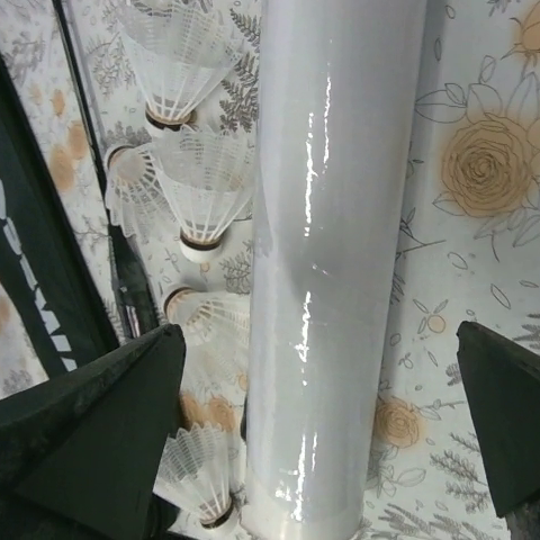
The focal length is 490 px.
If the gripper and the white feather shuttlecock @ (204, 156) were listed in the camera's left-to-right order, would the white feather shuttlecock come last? no
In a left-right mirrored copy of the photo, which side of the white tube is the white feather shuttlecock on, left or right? right
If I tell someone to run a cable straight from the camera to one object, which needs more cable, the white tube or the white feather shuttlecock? the white feather shuttlecock
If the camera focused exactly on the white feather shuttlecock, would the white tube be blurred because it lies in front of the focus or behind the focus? in front of the focus
